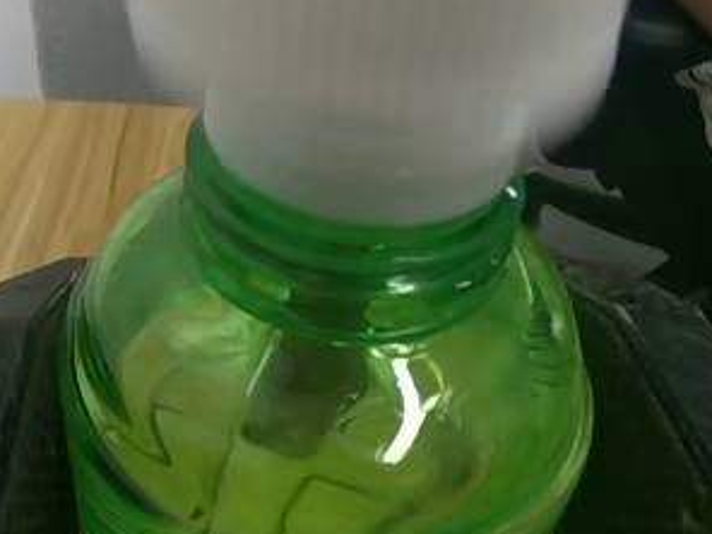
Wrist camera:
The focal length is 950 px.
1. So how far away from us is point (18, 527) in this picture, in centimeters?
Approximately 6.1 cm.
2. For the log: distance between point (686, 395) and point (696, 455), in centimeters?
Approximately 0.5 cm.
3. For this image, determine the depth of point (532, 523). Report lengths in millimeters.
Approximately 72 mm.
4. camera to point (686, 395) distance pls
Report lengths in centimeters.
Approximately 7.0 cm.
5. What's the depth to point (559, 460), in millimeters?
Approximately 72 mm.
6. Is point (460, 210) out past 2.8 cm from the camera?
Yes.
